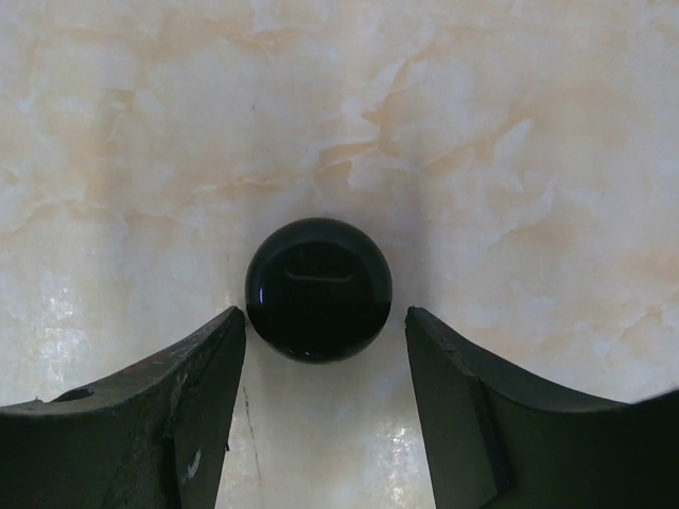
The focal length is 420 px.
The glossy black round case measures 4.8 centimetres across.
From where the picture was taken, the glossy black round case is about 13.2 centimetres away.
